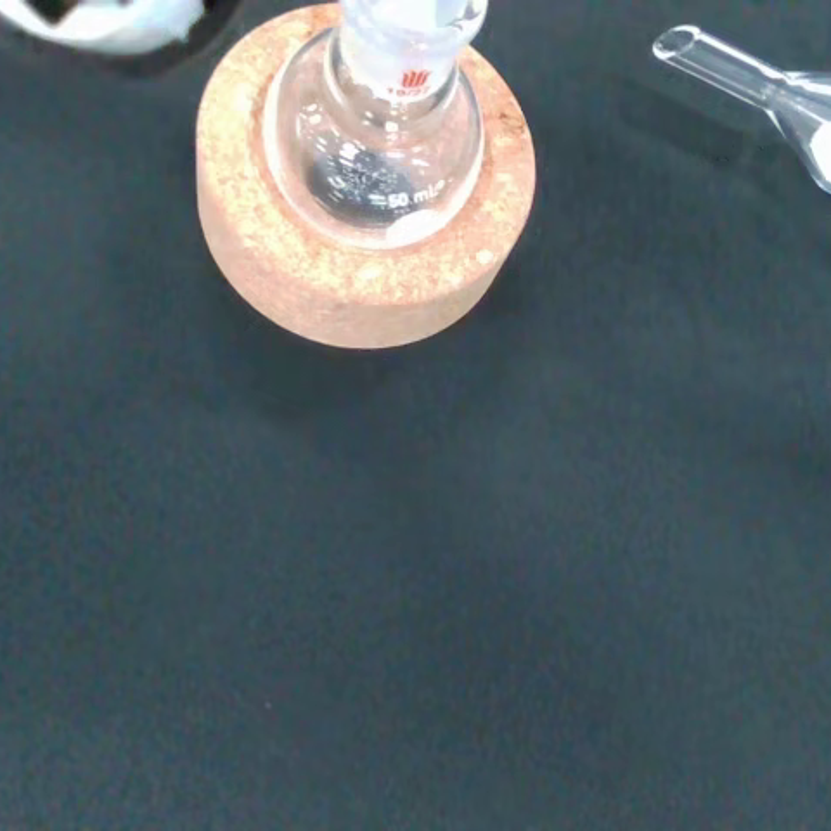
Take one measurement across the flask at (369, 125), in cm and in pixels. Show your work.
Actual span ≈ 4.8 cm
Edges: (265, 125), (482, 125)
Span in the image = 482 - 265 = 217 px
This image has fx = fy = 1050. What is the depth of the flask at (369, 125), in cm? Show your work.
Depth = focal length × actual span / span in the image = 1050 × 4.8 / 217 = 23.2 cm
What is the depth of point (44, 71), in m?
0.262
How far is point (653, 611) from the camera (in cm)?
25.9
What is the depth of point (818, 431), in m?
0.285
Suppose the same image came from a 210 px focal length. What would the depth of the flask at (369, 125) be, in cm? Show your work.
Depth = focal length × actual span / span in the image = 210 × 4.8 / 217 = 4.6 cm
